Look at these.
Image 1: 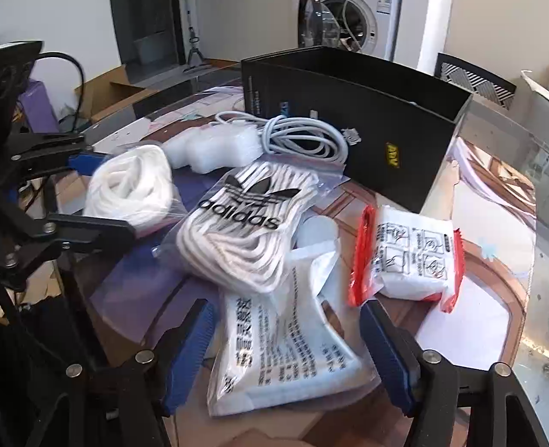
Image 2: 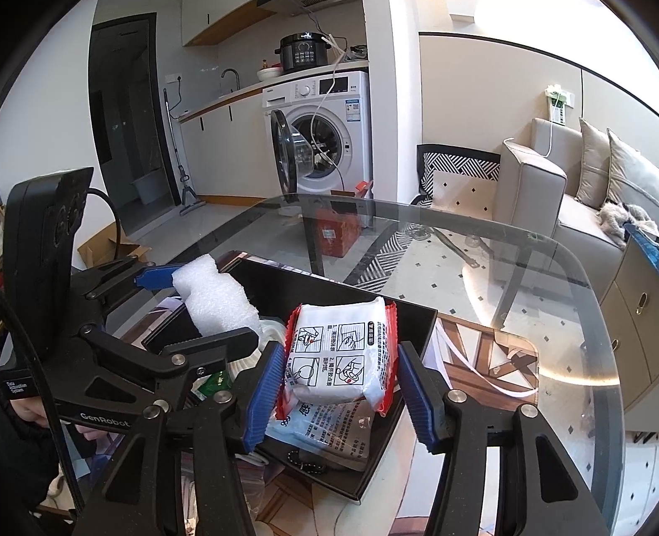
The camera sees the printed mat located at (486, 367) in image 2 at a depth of 18 centimeters.
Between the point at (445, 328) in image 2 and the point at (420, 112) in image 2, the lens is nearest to the point at (445, 328) in image 2.
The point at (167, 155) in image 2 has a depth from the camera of 180 centimeters.
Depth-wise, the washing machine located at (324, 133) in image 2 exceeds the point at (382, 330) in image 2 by 104 centimeters.
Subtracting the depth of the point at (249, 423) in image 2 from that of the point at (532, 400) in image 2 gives 8 centimeters.
